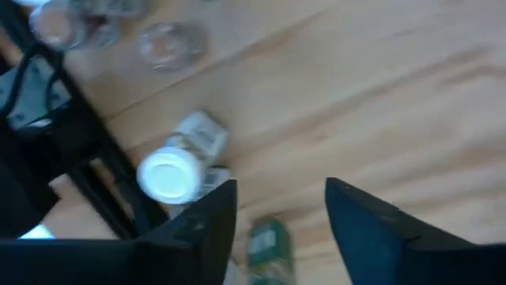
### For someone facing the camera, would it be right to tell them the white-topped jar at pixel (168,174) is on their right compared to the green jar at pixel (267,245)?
yes

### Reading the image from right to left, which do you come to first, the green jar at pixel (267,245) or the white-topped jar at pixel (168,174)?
the green jar

